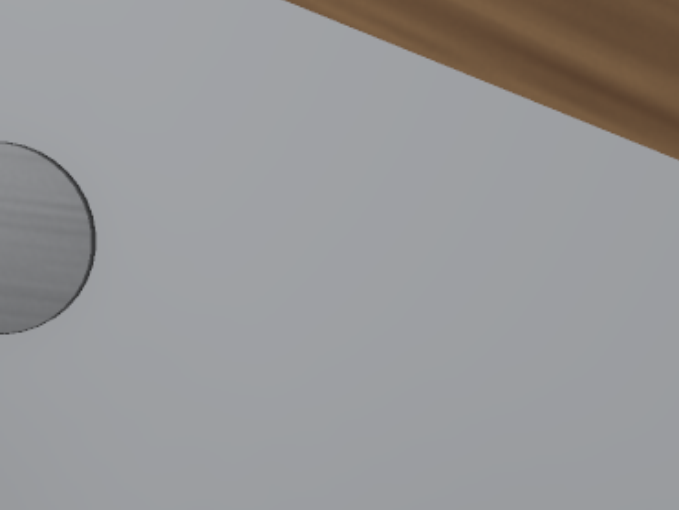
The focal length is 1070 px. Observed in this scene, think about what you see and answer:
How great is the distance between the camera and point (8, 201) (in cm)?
13.2

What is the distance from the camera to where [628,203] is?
0.134 metres

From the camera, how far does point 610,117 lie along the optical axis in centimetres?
13.3

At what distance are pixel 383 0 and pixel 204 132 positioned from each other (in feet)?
0.089

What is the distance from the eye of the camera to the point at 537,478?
0.136 metres

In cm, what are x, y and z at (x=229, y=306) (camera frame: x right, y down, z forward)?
(-1.4, 0.6, 13.5)

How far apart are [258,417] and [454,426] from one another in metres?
0.025

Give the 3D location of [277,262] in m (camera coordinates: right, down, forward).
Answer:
(-0.008, 0.001, 0.135)

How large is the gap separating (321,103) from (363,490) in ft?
0.162

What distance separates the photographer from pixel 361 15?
5.22 inches

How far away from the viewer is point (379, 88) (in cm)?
13.3

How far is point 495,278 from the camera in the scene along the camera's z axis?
13.5 centimetres

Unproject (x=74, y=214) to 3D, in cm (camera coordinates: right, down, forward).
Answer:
(-3.3, -0.5, 13.2)

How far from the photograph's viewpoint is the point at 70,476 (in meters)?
0.137

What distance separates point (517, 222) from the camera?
134mm
